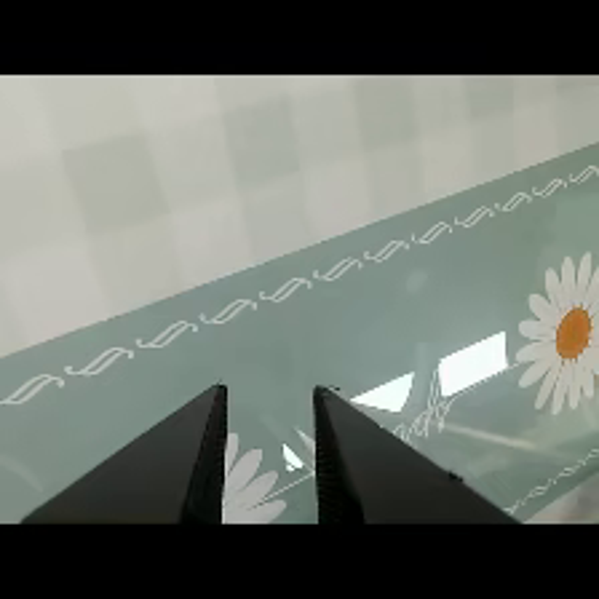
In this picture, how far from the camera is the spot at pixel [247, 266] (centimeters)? 33.2 cm
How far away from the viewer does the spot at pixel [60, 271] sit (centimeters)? 28.6 cm
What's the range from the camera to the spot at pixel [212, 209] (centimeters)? 31.6 cm
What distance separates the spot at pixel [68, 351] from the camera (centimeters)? 29.5 cm
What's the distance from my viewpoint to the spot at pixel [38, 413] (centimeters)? 29.3 cm
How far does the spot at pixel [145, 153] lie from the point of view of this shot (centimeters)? 29.5 cm
